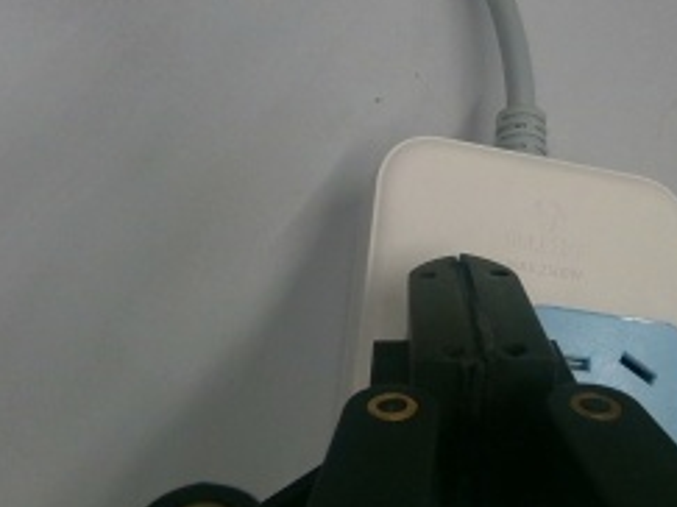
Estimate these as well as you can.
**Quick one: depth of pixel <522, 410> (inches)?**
2.8

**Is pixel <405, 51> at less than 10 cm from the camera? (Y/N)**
N

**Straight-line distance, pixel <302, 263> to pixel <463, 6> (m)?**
0.090

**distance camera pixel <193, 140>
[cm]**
14.7

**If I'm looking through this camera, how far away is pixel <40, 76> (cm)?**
14.8

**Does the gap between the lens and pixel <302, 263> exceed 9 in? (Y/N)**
N

